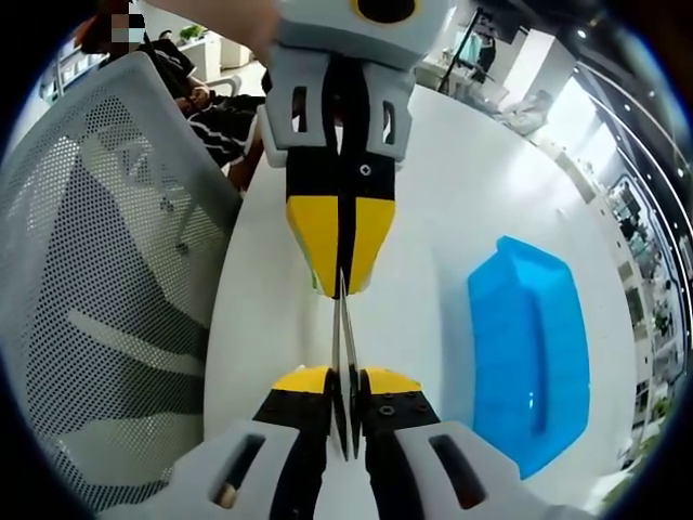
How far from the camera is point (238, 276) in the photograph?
0.136m

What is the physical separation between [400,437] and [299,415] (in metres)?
0.033

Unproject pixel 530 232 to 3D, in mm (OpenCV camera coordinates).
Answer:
(253, -47, 242)

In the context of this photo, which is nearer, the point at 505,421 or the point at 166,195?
the point at 505,421

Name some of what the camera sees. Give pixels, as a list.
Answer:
- tweezers (343, 326)

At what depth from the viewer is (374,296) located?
0.149 metres

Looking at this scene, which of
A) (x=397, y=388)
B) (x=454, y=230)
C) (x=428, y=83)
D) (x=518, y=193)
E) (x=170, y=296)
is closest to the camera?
(x=397, y=388)

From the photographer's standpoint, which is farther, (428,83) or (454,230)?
(428,83)

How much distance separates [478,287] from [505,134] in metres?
0.666

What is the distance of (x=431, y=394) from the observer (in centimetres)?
12.2

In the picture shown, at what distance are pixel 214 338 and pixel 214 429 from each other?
0.181 ft

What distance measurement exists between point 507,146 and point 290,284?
24.44 inches

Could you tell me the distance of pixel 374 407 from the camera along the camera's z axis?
7.0 centimetres

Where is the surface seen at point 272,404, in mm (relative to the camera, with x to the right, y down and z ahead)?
(-27, 49, 67)

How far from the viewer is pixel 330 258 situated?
0.313ft

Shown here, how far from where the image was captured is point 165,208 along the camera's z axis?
156 millimetres

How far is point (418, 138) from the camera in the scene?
0.283m

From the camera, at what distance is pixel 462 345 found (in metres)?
0.143
